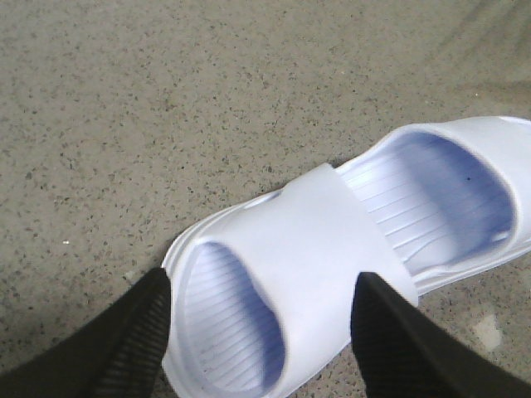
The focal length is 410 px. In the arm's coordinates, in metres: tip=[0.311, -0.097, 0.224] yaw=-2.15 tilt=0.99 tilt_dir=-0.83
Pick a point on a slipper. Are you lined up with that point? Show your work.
Slipper: at (428, 206)
Going straight down, the gripper lands at: (190, 355)
Gap right in the image ~ 0.137 m
Gap up in the image ~ 0.096 m
Image right, in the arm's axes = (cos(yaw), sin(yaw)) = (cos(-2.15), sin(-2.15)) = (-0.547, -0.837)
Image up, in the arm's axes = (-sin(yaw), cos(yaw)) = (0.837, -0.547)
Move = gap right * image right + gap up * image up = 0.137 * (-0.547, -0.837) + 0.096 * (0.837, -0.547) = (0.005, -0.167) m
New position = tip + move = (0.311, -0.097) + (0.005, -0.167) = (0.316, -0.264) m
Length of the move = sqrt(0.005**2 + (-0.167)**2) = 0.167 m
Lined up (within 0.02 m)? 0.167 >= 0.02, so no
